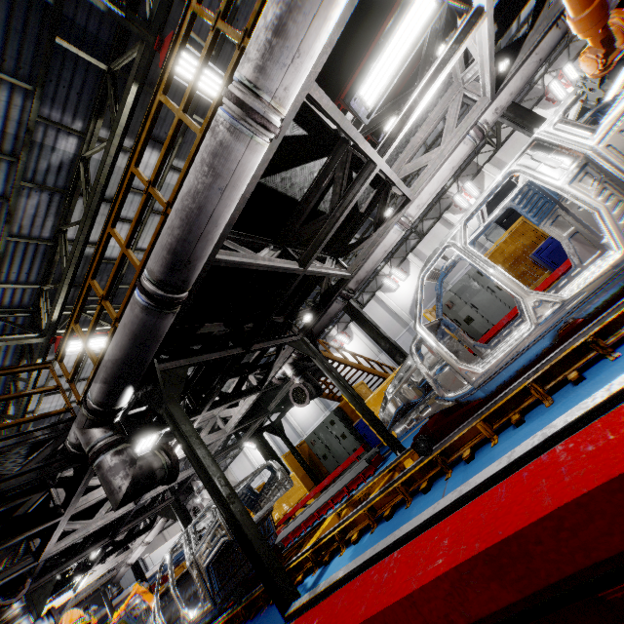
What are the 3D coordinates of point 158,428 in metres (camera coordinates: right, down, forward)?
(-2.95, 2.23, 5.98)

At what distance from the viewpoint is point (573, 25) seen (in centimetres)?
207

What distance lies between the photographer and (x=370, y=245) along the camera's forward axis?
6707 mm

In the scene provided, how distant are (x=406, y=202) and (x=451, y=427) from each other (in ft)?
14.5

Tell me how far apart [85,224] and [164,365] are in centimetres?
458

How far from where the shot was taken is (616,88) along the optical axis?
360cm

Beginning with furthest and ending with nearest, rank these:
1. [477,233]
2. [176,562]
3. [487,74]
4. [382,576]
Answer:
[176,562]
[487,74]
[477,233]
[382,576]

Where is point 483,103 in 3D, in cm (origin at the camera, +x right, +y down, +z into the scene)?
(303, -368, 552)

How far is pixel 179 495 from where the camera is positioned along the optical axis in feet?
35.5

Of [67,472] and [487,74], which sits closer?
[487,74]

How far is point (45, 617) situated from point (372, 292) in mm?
24900

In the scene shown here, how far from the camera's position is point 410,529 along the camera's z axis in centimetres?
189

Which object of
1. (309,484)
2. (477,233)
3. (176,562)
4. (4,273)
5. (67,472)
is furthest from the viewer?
(176,562)

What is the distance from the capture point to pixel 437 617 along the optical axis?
0.82 meters

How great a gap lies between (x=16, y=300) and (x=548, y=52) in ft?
42.3

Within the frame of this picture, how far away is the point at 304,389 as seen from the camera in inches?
294

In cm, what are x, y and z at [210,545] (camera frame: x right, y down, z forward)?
(-178, 408, 545)

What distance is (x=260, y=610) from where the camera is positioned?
512 centimetres

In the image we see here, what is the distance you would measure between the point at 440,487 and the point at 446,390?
3.44 ft

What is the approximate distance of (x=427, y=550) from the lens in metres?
0.97

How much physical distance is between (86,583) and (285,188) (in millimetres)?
14951

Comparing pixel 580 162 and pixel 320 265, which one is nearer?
pixel 580 162

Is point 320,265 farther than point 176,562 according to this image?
No
